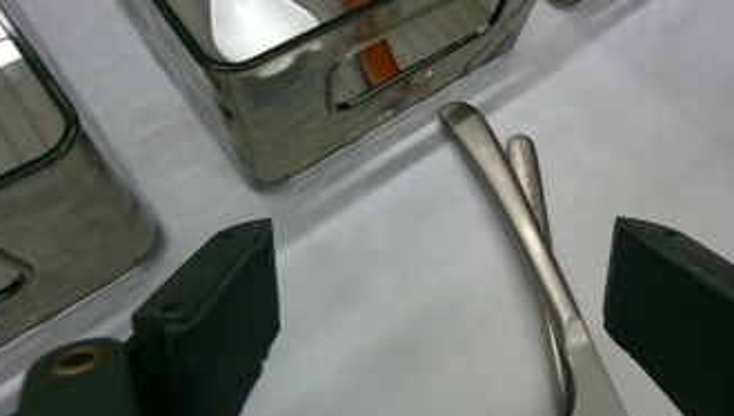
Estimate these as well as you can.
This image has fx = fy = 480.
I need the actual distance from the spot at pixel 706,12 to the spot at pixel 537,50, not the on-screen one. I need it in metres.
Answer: ~0.112 metres
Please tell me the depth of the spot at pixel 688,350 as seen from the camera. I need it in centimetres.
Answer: ~7.3 centimetres
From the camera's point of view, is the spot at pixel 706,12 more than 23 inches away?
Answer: no
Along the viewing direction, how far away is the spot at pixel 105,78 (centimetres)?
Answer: ~21.6 centimetres
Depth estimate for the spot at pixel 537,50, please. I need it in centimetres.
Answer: ~23.9 centimetres
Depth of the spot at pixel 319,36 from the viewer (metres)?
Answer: ~0.136 metres
